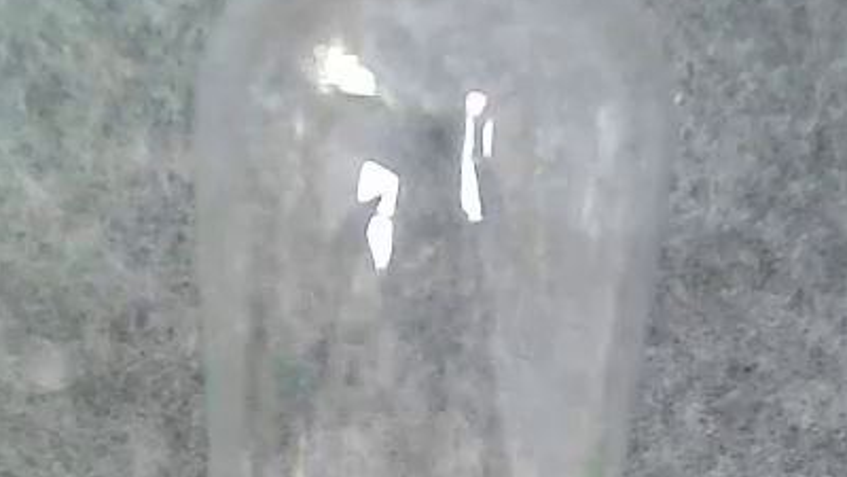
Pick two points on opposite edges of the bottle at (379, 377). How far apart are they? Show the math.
Real size ≈ 6.4 cm
Endpoints: (206, 377), (634, 377)
Size in pixels = 634 − 206 = 428 px
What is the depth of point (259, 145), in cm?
12.3
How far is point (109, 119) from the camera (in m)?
0.132
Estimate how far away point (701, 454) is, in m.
0.160
